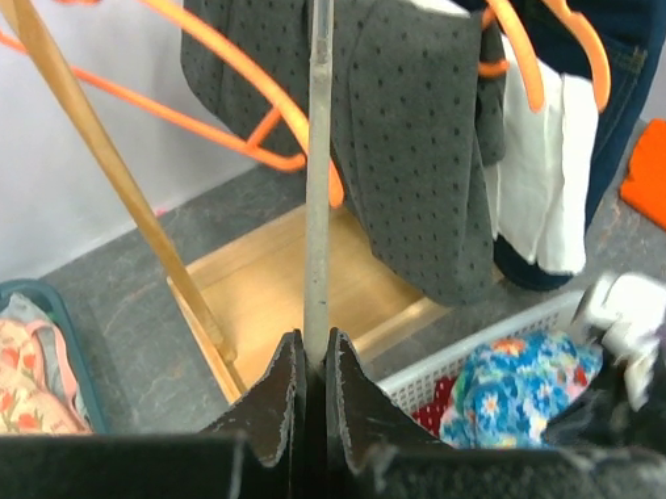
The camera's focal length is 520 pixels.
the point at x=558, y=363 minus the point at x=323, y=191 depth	378 millimetres
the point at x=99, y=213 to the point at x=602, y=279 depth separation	448 millimetres
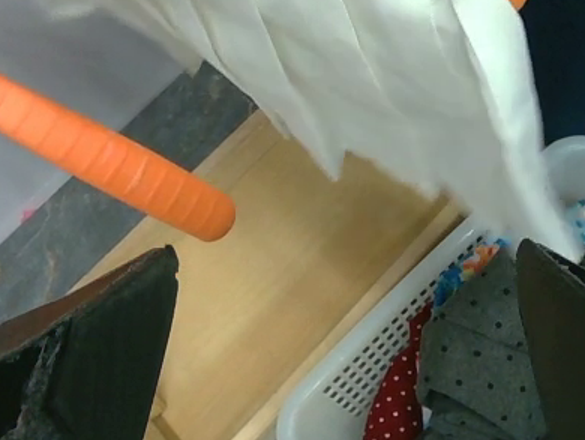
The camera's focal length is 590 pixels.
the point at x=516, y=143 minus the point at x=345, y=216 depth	-336 millimetres
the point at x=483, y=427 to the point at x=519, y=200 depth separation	113 millimetres
